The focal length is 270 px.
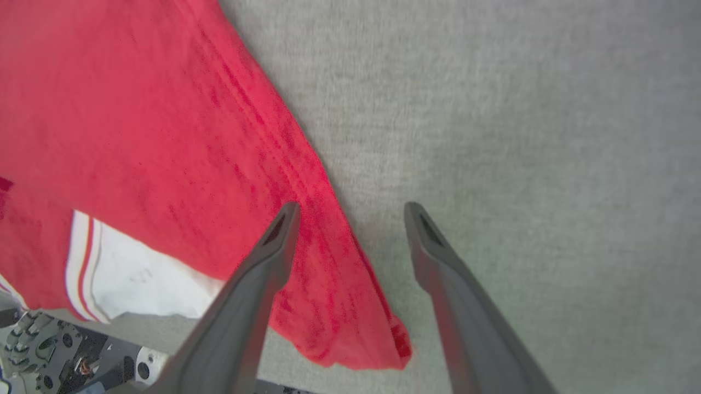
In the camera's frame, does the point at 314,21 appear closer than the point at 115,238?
Yes

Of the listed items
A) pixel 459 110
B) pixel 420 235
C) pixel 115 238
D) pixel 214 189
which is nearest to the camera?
pixel 420 235

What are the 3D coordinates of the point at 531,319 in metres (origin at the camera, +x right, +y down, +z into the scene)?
(0.080, 0.055, 0.114)

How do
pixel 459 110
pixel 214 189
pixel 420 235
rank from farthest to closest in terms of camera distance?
pixel 214 189, pixel 459 110, pixel 420 235

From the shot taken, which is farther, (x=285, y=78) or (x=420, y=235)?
(x=285, y=78)

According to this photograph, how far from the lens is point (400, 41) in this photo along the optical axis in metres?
0.110

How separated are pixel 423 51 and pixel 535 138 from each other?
5.7 cm

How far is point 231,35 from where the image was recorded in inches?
4.67

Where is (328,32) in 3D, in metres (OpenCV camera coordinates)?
(-0.008, -0.070, 0.114)

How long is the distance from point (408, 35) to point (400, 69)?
0.046 ft

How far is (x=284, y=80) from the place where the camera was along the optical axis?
11.9cm

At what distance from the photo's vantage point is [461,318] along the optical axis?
0.065 m

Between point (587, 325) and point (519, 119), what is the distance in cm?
9.3

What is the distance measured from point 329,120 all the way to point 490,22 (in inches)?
2.99

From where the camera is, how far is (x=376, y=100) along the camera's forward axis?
11.4 centimetres

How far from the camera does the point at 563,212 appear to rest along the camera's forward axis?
106 millimetres

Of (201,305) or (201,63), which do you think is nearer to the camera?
(201,63)

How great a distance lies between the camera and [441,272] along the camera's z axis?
76mm

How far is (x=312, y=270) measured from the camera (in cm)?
13.0

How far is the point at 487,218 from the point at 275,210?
94 mm

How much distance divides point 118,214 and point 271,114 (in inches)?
4.15

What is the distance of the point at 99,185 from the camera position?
0.142m

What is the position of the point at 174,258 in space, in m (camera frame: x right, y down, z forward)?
(-0.094, 0.035, 0.143)
